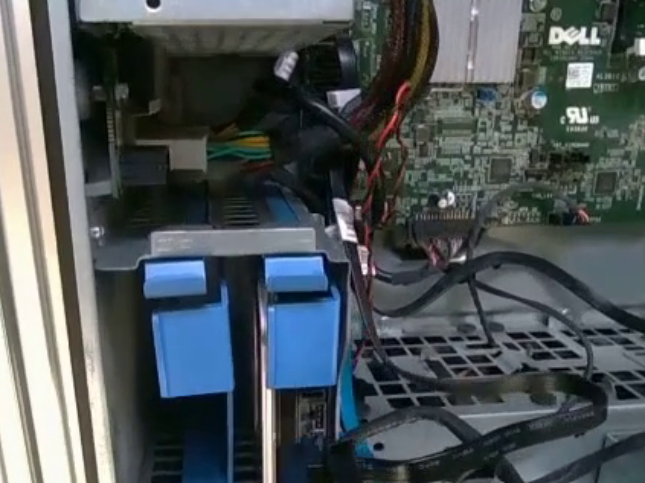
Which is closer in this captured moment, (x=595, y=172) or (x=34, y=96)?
(x=34, y=96)

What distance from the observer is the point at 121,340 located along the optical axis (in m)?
0.175

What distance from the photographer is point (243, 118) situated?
0.273 metres

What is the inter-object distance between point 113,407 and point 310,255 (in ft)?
0.230

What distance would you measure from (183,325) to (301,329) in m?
0.033

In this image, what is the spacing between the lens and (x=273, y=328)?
0.550ft

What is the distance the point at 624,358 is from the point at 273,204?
0.690 ft

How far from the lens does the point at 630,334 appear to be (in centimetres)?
34.0

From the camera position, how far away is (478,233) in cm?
32.5

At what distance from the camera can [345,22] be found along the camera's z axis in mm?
146

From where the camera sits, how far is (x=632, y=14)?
307mm

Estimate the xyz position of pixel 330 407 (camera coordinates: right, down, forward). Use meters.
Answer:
(0.002, 0.051, 0.184)

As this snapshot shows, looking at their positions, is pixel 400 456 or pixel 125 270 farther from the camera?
pixel 400 456

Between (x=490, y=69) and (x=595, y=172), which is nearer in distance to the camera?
(x=490, y=69)

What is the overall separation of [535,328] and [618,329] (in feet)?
0.137

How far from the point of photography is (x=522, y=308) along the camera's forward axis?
360mm

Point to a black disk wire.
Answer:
(464, 435)

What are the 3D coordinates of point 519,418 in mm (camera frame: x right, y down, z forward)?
(84, 77, 264)
